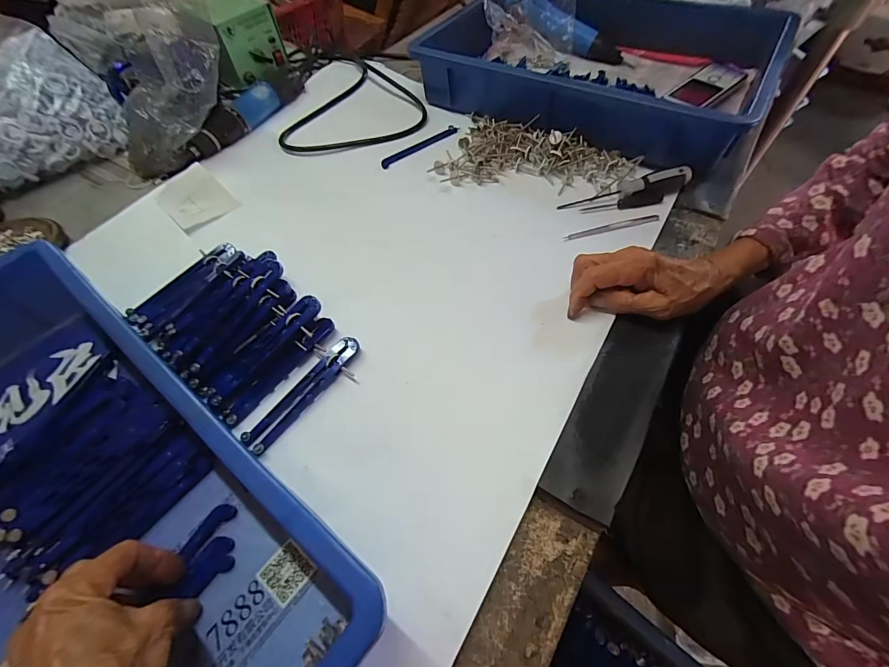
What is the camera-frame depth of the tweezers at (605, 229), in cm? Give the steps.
Edges: (563, 238), (658, 216)
Real size across the view: about 10.5 cm
Size in the image = sqrt((658 - 563)^2 + (238 - 216)^2) = 98 px
Focal length: about 390 px
Depth = focal length * real size / size in the image = 390 * 10.5 / 98 = 41.8 cm
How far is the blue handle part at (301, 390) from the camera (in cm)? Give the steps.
Edges: (248, 447), (356, 339)
Real size across the view: about 12.9 cm
Size in the image = sqrt((356 - 248)^2 + (447 - 339)^2) = 153 px
Depth = focal length * real size / size in the image = 390 * 12.9 / 153 = 32.9 cm
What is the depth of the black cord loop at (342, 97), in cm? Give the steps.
Edges: (287, 127), (423, 126)
Real size across the view: about 20.4 cm
Size in the image = sqrt((423 - 287)^2 + (127 - 126)^2) = 136 px
Depth = focal length * real size / size in the image = 390 * 20.4 / 136 = 58.5 cm
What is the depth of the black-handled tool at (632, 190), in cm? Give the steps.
Edges: (556, 207), (692, 172)
Real size across the view: about 15.6 cm
Size in the image = sqrt((692 - 556)^2 + (207 - 172)^2) = 140 px
Depth = focal length * real size / size in the image = 390 * 15.6 / 140 = 43.5 cm
